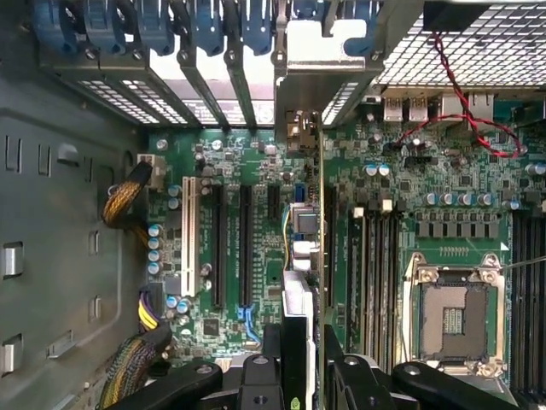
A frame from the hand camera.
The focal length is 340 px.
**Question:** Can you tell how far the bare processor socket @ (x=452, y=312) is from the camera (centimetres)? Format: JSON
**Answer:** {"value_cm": 25.1}

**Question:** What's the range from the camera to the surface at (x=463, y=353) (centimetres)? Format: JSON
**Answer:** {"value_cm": 24.9}

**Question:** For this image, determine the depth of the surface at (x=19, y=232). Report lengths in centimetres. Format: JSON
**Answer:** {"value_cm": 13.6}

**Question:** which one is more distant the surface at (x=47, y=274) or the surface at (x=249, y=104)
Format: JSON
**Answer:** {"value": "surface at (x=249, y=104)"}

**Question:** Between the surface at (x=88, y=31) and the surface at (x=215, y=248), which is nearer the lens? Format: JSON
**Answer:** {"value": "surface at (x=88, y=31)"}

